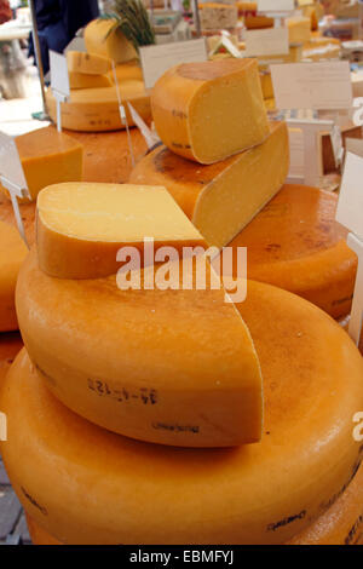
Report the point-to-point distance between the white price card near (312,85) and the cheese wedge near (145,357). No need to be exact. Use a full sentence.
Taking depth into account, the white price card near (312,85) and the cheese wedge near (145,357) are 0.9 m apart.
